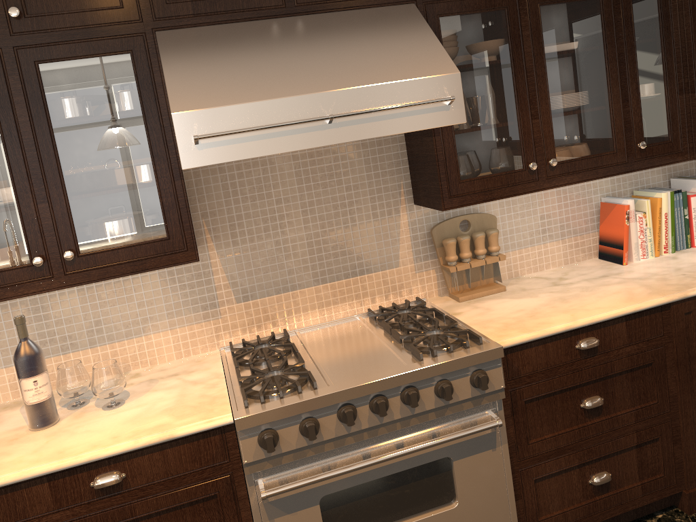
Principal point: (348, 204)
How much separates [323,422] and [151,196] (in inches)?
36.9

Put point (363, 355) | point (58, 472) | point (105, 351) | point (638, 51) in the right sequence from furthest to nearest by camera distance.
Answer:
point (638, 51) > point (105, 351) > point (363, 355) > point (58, 472)

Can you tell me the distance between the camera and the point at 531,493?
2191mm

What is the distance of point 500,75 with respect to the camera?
2.35 meters

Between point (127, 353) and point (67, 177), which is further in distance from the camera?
point (127, 353)

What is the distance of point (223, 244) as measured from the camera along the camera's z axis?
2409mm

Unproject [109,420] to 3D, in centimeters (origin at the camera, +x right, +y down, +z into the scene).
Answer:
(-77, 70, 194)

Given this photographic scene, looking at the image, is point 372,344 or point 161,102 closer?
point 161,102

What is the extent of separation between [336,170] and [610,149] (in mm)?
1155

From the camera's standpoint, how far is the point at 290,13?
82.8 inches

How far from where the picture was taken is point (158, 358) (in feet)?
7.81

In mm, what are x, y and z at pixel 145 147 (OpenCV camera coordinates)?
(-681, -192, 2021)

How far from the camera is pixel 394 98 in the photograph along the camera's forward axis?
192 centimetres

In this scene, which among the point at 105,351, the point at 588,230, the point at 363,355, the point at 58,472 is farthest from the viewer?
the point at 588,230

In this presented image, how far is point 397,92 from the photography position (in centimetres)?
192

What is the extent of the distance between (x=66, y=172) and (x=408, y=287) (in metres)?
1.45

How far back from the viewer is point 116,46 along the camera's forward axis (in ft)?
6.43

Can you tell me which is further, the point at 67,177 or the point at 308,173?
the point at 308,173

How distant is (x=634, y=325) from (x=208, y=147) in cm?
168

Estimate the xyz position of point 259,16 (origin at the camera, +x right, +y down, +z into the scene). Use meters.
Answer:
(-0.31, -0.65, 2.07)

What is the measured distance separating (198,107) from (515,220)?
160 cm

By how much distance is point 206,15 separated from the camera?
6.65ft

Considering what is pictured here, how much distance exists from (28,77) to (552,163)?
6.28 ft
